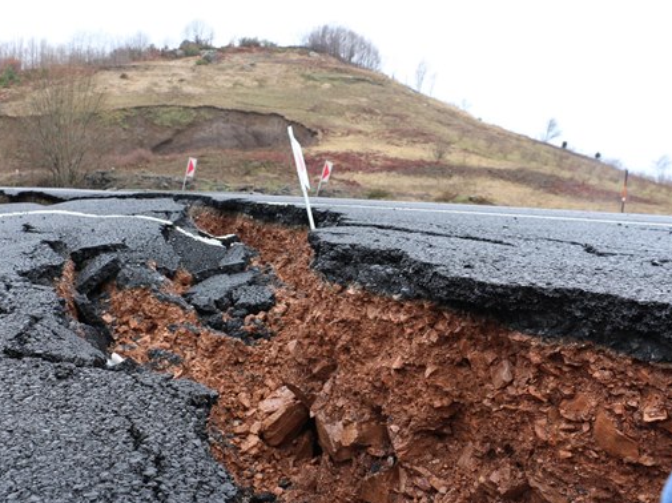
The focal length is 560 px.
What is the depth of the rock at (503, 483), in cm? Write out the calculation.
Edges: (478, 480), (527, 480)
True size ≈ 17.6 cm
Size in pixels = 527 − 478 = 49 px
Depth = focal length × true size / size in pixels = 560 × 17.6 / 49 = 201.1 cm
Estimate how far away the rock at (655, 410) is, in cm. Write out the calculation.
Edges: (655, 392), (655, 423)
True size ≈ 9.1 cm
Size in pixels = 423 − 392 = 31 px
Depth = focal length × true size / size in pixels = 560 × 9.1 / 31 = 164.4 cm
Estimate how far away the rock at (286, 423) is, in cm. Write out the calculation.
Edges: (262, 440), (306, 407)
True size ≈ 29.9 cm
Size in pixels = √((306 − 262)² + (440 − 407)²) = 55 px
Depth = focal length × true size / size in pixels = 560 × 29.9 / 55 = 304.4 cm
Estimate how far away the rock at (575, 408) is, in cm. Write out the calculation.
Edges: (559, 407), (595, 407)
True size ≈ 11.9 cm
Size in pixels = 595 − 559 = 36 px
Depth = focal length × true size / size in pixels = 560 × 11.9 / 36 = 185.1 cm
